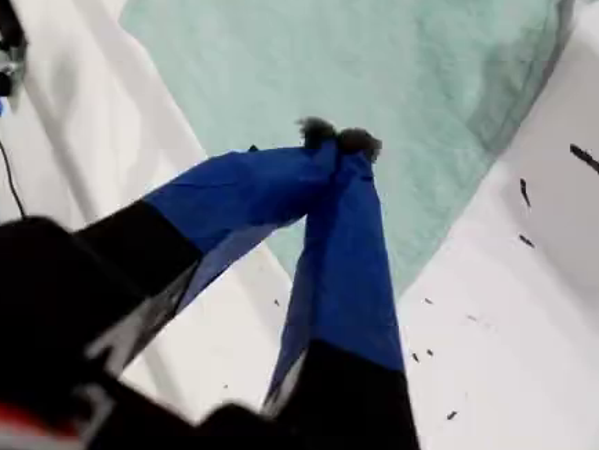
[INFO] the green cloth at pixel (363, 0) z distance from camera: 11 inches
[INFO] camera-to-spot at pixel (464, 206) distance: 10 inches
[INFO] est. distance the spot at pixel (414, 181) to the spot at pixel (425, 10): 3 inches
